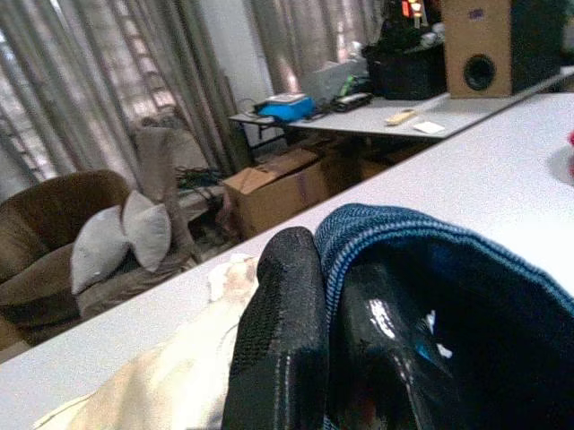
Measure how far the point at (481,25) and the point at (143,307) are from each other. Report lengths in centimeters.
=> 107.2
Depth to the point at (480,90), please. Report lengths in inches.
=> 41.3
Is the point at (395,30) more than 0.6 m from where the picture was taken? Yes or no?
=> yes
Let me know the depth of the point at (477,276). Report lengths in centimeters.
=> 7.6
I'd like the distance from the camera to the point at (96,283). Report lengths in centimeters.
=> 113.8
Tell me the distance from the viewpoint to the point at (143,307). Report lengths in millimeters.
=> 565
